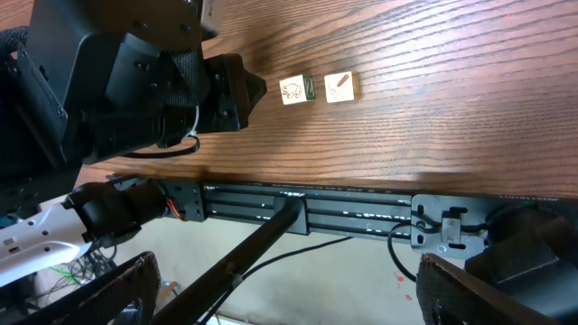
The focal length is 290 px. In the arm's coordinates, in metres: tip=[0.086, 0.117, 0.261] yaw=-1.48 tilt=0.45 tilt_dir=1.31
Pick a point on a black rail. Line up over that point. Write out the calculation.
Black rail: at (307, 203)
Going straight down, the gripper lands at: (387, 133)
Gap right in the image ≈ -0.088 m
Gap up in the image ≈ -0.096 m
Image right, in the arm's axes = (cos(yaw), sin(yaw)) = (cos(-1.48), sin(-1.48)) = (0.091, -0.996)
Image up, in the arm's axes = (-sin(yaw), cos(yaw)) = (0.996, 0.091)
Move = gap right · image right + gap up · image up = -0.088 · (0.091, -0.996) + (-0.096) · (0.996, 0.091) = (-0.104, 0.079) m
Target = tip + move = (0.086, 0.117) + (-0.104, 0.079) = (-0.018, 0.196) m
Distance to move = √((-0.104)² + 0.079²) = 0.131 m
Already lined up (within 0.02 m)? 0.131 ≥ 0.02, so no
